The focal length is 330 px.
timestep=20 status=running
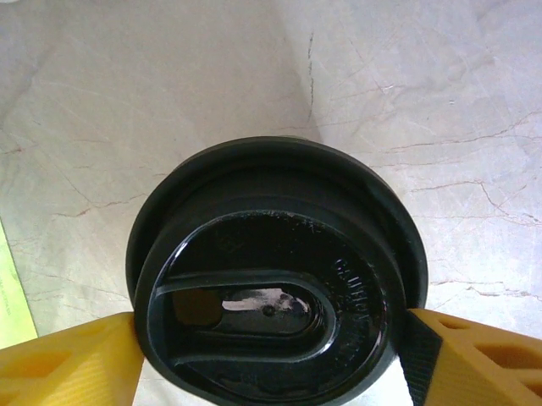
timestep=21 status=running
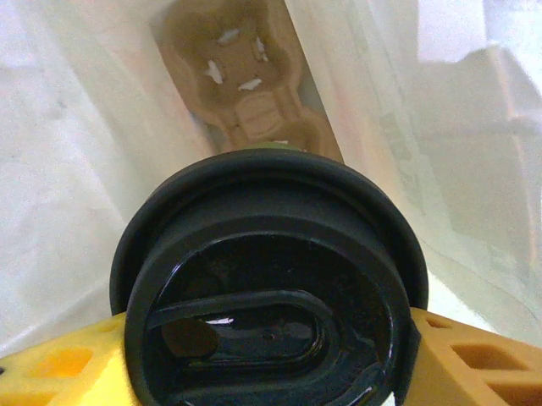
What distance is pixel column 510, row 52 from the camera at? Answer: about 0.295 m
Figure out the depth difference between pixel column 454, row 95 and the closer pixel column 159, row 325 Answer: about 0.223 m
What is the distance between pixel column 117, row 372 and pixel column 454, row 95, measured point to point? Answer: about 0.341 m
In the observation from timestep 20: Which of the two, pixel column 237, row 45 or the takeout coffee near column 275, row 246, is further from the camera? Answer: pixel column 237, row 45
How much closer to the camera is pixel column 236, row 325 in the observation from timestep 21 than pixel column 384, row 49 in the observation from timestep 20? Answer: 0.086 m
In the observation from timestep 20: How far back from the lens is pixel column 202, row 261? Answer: about 0.083 m
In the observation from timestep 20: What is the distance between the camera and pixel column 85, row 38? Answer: about 0.183 m
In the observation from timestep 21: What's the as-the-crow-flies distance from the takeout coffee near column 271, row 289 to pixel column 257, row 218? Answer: about 0.020 m
